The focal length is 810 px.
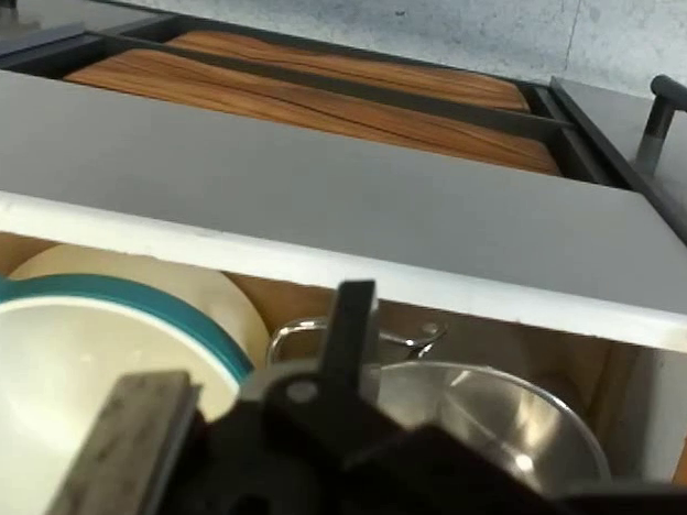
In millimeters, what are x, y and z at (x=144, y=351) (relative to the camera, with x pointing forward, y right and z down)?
(348, -79, 38)

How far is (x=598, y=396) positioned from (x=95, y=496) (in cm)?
26.6

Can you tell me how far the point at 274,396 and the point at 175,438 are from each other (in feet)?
0.047

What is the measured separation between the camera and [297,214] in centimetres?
27.7

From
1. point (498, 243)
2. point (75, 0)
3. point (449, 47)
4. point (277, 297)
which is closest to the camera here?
point (498, 243)

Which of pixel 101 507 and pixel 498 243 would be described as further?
pixel 498 243

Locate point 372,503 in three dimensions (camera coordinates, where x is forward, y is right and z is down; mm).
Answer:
(95, 4, 28)

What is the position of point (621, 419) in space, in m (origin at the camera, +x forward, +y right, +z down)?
(0.316, 0.112, 0.066)

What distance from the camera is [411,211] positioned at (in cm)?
29.7

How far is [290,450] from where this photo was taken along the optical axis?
0.110 metres

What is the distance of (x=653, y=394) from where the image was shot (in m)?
0.288

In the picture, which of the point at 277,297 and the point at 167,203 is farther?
the point at 277,297

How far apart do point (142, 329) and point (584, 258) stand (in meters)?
0.179

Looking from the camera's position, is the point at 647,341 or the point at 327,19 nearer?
the point at 647,341

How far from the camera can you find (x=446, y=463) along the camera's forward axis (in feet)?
0.300

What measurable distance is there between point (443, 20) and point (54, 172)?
536mm

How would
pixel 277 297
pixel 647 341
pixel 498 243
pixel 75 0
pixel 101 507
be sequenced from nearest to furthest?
pixel 101 507 < pixel 647 341 < pixel 498 243 < pixel 277 297 < pixel 75 0

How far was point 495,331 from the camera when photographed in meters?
0.304

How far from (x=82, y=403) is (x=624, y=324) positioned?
227 millimetres

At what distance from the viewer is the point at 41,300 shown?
288 millimetres

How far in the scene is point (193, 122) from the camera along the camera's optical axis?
1.178ft

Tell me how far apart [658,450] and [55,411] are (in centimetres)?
24.2

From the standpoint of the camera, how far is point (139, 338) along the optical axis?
345 mm
